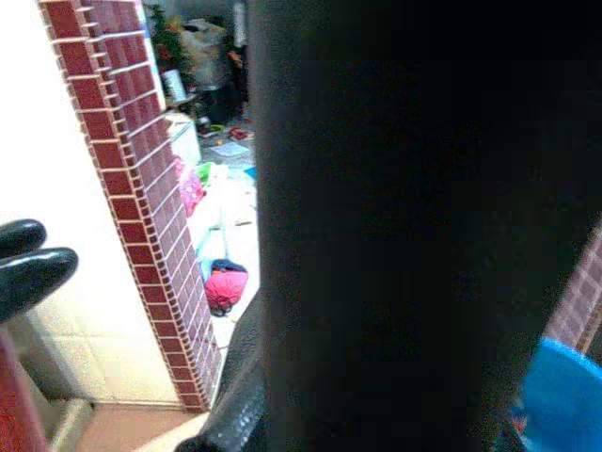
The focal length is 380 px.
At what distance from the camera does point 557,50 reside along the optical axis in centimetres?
6.3

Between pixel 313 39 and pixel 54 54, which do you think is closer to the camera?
pixel 313 39

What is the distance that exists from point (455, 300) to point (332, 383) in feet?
0.09

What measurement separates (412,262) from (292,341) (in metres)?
0.03

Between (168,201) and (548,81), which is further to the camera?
(168,201)

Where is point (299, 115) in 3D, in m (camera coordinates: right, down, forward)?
(0.000, -0.018, 0.067)

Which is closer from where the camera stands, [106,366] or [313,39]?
[313,39]

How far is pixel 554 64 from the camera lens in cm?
6.3

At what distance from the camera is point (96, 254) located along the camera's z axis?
70.6cm

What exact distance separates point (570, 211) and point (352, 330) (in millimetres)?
44

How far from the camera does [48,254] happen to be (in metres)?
0.18

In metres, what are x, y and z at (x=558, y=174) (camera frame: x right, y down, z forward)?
(0.045, -0.008, 0.066)

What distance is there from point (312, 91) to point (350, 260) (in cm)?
3.0

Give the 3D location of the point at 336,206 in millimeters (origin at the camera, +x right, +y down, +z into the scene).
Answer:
(6, -2, 68)

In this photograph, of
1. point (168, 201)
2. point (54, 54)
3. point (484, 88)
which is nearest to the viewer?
point (484, 88)

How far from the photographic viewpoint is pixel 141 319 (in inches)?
31.13

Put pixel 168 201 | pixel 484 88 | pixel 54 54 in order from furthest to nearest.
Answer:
pixel 168 201 > pixel 54 54 > pixel 484 88

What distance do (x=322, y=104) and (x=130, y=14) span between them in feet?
2.30

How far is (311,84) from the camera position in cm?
6.5

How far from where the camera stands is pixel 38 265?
0.562 feet

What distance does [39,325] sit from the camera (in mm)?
826

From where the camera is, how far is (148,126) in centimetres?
67.8
